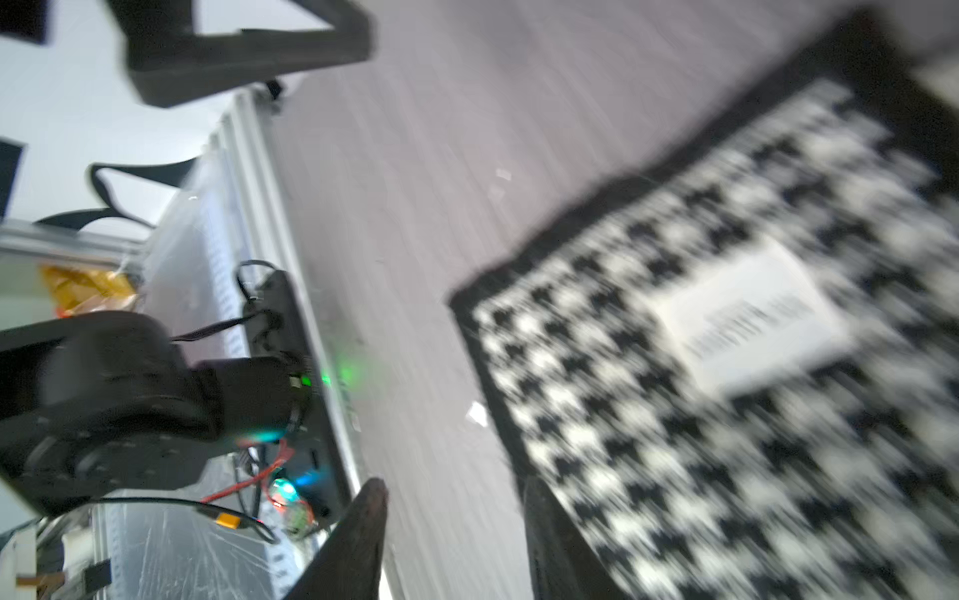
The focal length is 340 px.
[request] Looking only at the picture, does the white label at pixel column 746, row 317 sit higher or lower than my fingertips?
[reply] higher
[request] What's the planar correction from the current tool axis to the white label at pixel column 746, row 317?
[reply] 11.1 cm to the right, 2.2 cm up
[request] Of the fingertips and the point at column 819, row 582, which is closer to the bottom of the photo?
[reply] the point at column 819, row 582
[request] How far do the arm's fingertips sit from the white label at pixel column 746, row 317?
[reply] 12.7 cm
